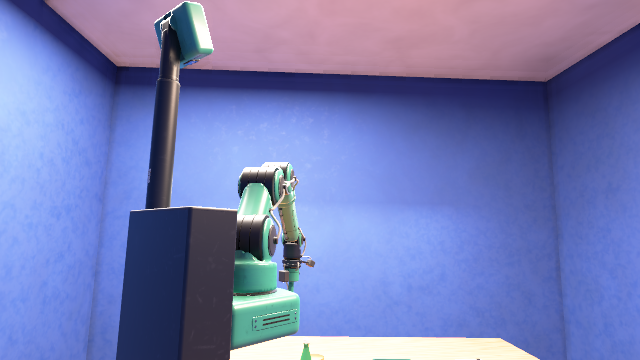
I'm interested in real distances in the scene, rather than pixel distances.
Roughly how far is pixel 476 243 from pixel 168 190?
2.73 m

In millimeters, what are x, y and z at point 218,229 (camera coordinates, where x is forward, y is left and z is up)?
(587, 164, -80)

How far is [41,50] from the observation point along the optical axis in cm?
218.3

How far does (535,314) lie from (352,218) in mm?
1644

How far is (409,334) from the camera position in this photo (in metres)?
2.83

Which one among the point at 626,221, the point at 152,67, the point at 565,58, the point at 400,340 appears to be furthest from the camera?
the point at 152,67

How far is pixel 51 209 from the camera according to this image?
230.3 cm

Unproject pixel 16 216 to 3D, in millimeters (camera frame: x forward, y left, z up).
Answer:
(2025, 1697, -204)

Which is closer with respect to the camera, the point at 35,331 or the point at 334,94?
the point at 35,331

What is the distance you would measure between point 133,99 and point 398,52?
2180mm

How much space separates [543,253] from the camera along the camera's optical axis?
116.78 inches

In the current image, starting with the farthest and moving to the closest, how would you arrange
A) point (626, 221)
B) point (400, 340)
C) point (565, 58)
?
1. point (565, 58)
2. point (626, 221)
3. point (400, 340)

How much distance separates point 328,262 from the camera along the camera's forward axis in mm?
2885

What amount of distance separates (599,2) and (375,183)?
71.21 inches

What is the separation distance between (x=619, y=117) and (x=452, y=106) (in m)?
1.13

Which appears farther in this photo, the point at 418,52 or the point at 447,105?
the point at 447,105

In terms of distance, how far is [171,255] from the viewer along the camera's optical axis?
57.6 cm

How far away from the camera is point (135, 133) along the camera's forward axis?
2.97m

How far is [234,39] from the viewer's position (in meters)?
2.59

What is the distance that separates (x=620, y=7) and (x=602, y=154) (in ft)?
3.16

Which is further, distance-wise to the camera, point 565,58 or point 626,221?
point 565,58

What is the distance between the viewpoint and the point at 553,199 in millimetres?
3035

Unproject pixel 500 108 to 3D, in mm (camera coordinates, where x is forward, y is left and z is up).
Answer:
(3133, -1561, 618)
